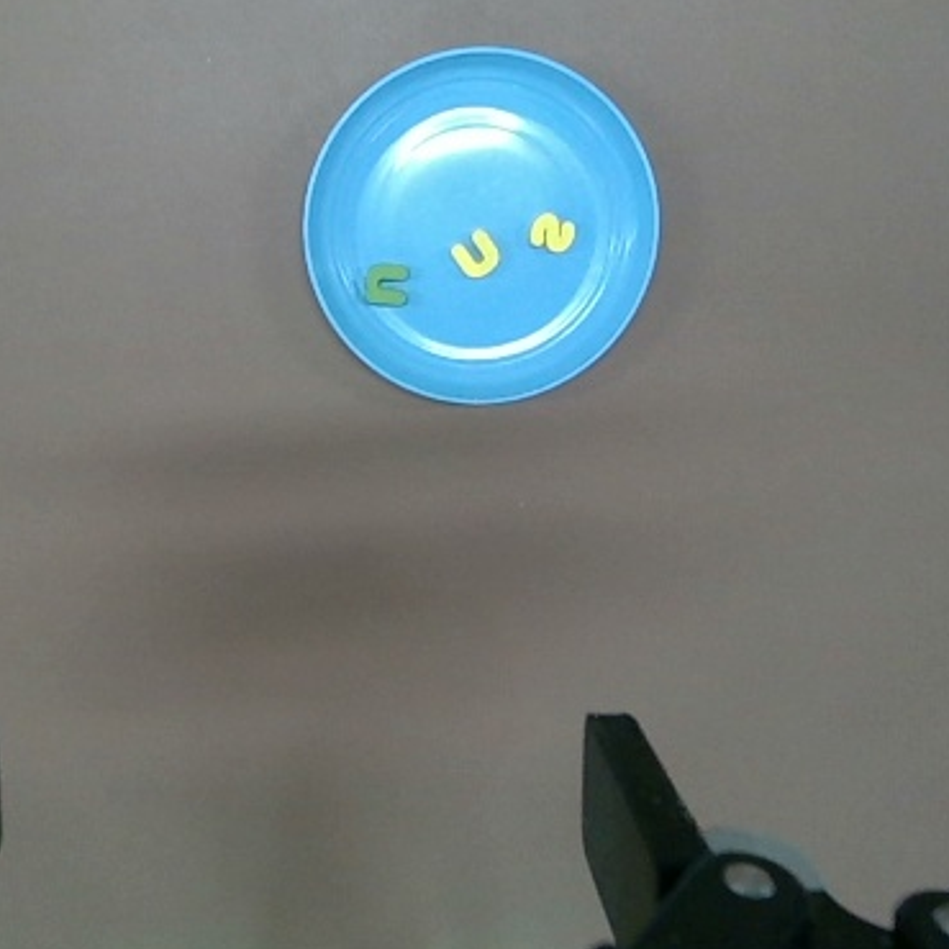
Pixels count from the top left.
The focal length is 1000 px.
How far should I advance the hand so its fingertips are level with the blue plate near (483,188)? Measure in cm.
~41 cm
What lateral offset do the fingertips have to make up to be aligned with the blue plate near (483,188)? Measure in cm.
right by 8 cm
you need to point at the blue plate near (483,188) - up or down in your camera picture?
up
